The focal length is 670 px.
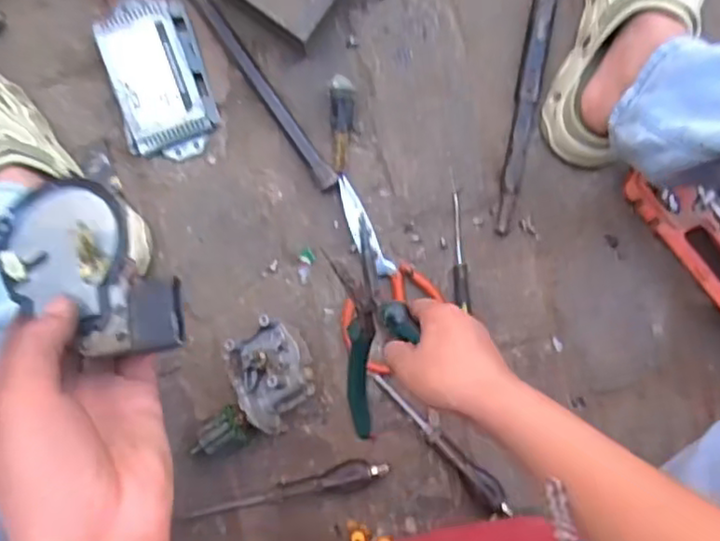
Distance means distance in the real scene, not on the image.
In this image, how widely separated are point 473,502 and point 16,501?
0.51 meters

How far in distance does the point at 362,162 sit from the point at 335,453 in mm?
300

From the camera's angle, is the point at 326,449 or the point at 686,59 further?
the point at 326,449

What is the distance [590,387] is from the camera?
0.70 m

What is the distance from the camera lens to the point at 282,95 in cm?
68.3

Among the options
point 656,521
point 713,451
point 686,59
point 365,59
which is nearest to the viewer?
point 656,521

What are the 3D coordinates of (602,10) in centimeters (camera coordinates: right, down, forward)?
(22.4, -24.0, 61.9)

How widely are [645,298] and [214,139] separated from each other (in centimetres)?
47.1

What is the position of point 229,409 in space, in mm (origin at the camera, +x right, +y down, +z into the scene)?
(-129, 136, 657)

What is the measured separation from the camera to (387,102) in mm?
678

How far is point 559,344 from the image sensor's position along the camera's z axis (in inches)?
27.28

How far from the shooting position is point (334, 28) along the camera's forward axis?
0.67m

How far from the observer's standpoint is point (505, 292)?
2.264ft

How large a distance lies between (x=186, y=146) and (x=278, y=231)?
0.12 meters

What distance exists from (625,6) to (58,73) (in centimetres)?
54.5

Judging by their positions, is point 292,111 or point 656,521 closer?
point 656,521

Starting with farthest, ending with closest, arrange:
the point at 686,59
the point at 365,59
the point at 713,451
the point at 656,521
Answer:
the point at 365,59 → the point at 686,59 → the point at 713,451 → the point at 656,521

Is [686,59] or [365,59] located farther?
[365,59]

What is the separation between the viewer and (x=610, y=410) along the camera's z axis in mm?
697

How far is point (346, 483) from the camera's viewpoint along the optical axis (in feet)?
2.21

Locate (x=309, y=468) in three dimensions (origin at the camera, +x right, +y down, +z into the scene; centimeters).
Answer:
(-5.2, 20.5, 69.1)

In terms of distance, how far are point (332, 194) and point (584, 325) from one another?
0.969 feet

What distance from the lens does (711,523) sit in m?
0.31
